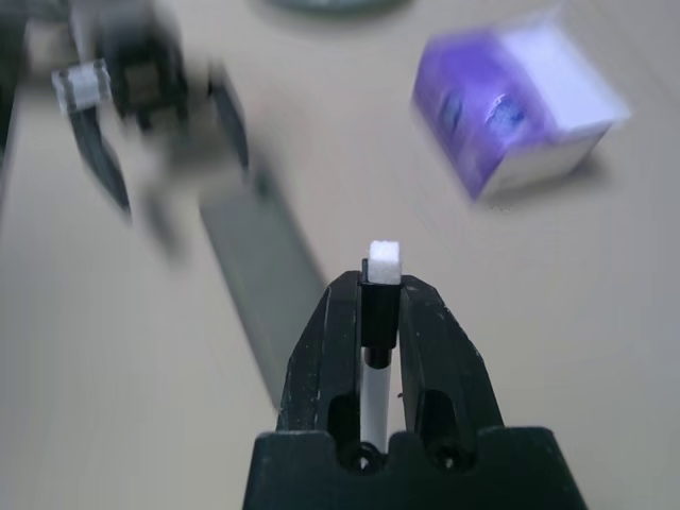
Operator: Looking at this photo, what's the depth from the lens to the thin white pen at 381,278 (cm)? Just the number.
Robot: 12.4
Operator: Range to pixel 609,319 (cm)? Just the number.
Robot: 27.3
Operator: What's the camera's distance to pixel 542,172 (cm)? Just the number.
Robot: 31.0
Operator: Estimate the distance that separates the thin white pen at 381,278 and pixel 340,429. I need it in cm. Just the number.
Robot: 5.3
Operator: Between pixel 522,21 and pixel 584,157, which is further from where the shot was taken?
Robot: pixel 522,21
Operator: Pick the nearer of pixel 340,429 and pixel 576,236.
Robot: pixel 340,429
